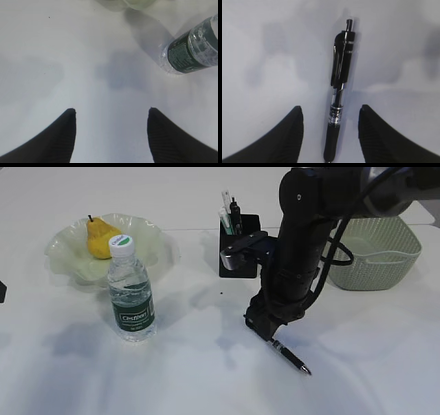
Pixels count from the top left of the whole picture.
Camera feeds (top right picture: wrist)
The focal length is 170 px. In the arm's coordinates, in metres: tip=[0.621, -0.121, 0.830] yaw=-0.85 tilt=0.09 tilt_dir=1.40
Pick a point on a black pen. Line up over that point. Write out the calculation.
Black pen: at (339, 88)
Spot straight below the gripper: (331, 92)
Gap right in the image: about 0.007 m
Gap up in the image: about 0.005 m
Image right, in the arm's axes = (cos(yaw), sin(yaw)) = (cos(-0.85), sin(-0.85)) = (0.660, -0.751)
Image up, in the arm's axes = (-sin(yaw), cos(yaw)) = (0.751, 0.660)
Move = gap right * image right + gap up * image up = 0.007 * (0.660, -0.751) + 0.005 * (0.751, 0.660) = (0.008, -0.002) m
Goal = tip + move = (0.621, -0.121) + (0.008, -0.002) = (0.629, -0.123) m
Length of the move = sqrt(0.008^2 + (-0.002)^2) = 0.008 m
Lined up to begin with (within 0.02 m)? 0.008 < 0.02, so yes
